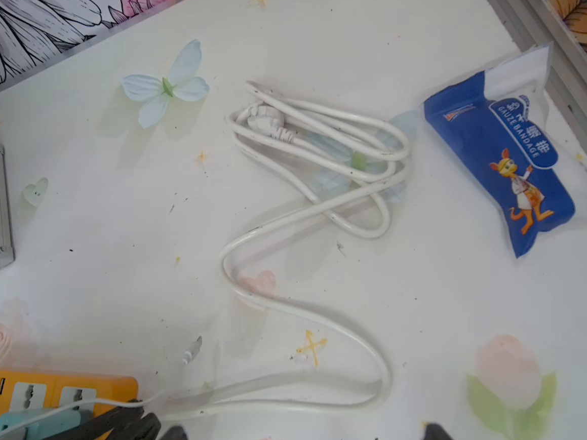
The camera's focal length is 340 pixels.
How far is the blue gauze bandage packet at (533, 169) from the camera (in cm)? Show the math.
Physical size: about 13.1 cm
Edges: (481, 71), (562, 224)
Size in pixels = sqrt((562 - 481)^2 + (224 - 71)^2) = 173 px
Distance = focal length * physical size / size in pixels = 340 * 13.1 / 173 = 25.7 cm
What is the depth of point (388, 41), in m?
0.350
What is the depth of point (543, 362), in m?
0.243
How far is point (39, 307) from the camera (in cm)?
35.0
